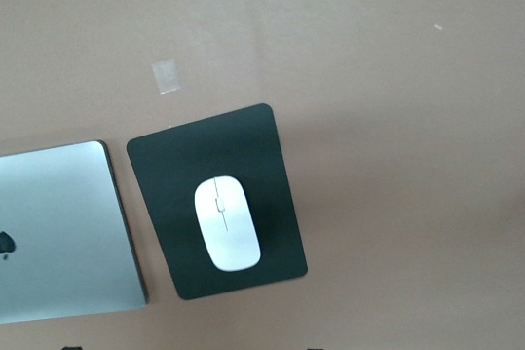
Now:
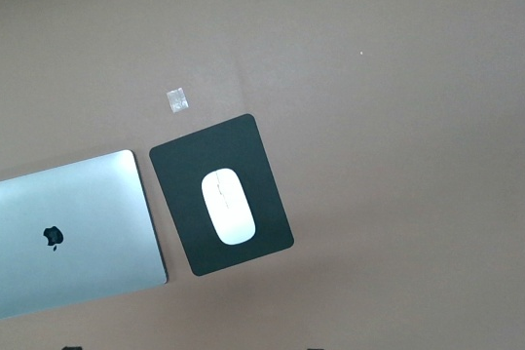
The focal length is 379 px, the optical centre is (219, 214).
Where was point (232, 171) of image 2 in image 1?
[236, 180]
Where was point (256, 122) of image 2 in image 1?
[274, 115]
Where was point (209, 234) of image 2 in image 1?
[201, 256]
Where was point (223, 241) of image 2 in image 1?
[218, 266]
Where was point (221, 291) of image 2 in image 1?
[212, 320]
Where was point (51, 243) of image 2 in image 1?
[0, 250]
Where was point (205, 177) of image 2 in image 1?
[199, 186]
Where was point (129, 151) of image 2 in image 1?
[98, 143]
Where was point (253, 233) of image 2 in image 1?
[257, 259]
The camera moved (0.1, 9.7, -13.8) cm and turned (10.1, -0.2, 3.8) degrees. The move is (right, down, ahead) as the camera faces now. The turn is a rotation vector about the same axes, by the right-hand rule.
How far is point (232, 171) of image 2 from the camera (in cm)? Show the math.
In image 1: (236, 180)
Lens distortion: small
Corrected for the turn = (236, 180) rotated by (-10.1, 0.2, -3.8) degrees = (237, 246)
Disparity in y = 246 - 171 = 75 px
Pixels from centre = 246 - 214 = 32 px
Depth = (focal length * move down - pixels from centre * move ahead) / disparity = (379 * 9.7 - 32 * (-13.8)) / 75 = (3676.3 - (-441.6)) / 75 = 4117.9 / 75 = 54.9 cm
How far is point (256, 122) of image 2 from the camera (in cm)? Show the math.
In image 1: (274, 115)
Lens distortion: small
Corrected for the turn = (274, 115) rotated by (-10.1, 0.2, -3.8) degrees = (269, 181)
Disparity in y = 181 - 122 = 59 px
Pixels from centre = 181 - 214 = -33 px
Depth = (focal length * move down - pixels from centre * move ahead) / disparity = (379 * 9.7 - (-33) * (-13.8)) / 59 = (3676.3 - 455.4) / 59 = 3220.9 / 59 = 54.6 cm
